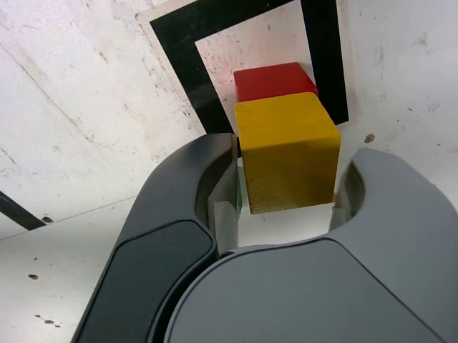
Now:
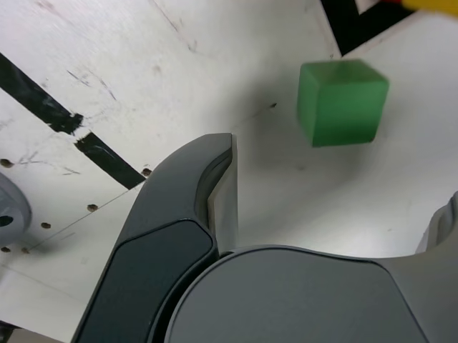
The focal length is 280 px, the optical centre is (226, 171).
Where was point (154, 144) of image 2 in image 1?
[55, 200]
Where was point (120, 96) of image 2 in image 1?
[21, 162]
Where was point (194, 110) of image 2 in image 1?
[92, 181]
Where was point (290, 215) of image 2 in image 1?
hidden
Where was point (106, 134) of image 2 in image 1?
[7, 188]
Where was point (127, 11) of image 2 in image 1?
[27, 104]
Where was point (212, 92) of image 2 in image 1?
[108, 171]
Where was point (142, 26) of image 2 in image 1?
[42, 117]
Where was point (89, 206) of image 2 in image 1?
out of view
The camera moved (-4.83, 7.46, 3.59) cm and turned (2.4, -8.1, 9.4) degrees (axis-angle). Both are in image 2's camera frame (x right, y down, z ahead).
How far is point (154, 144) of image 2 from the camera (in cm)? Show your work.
Same point in image 1: (55, 200)
Lens distortion: small
Without the rotation = (55, 200) rotated by (-2.4, 8.1, -9.4) degrees = (112, 232)
Disparity in y = 232 − 144 = 88 px
Pixels from centre = 232 − 171 = 61 px
Depth = (focal length × move down − pixels from centre × move ahead) / disparity = (280 × 7.46 − 61 × 3.59) / 88 = (2088.8 − 218.99) / 88 = 1869.81 / 88 = 21.2 cm
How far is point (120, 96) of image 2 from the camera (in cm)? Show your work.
Same point in image 1: (21, 162)
Lens distortion: small
Without the rotation = (21, 162) rotated by (-2.4, 8.1, -9.4) degrees = (78, 202)
Disparity in y = 202 − 96 = 106 px
Pixels from centre = 202 − 171 = 31 px
Depth = (focal length × move down − pixels from centre × move ahead) / disparity = (280 × 7.46 − 31 × 3.59) / 106 = (2088.8 − 111.29) / 106 = 1977.51 / 106 = 18.7 cm
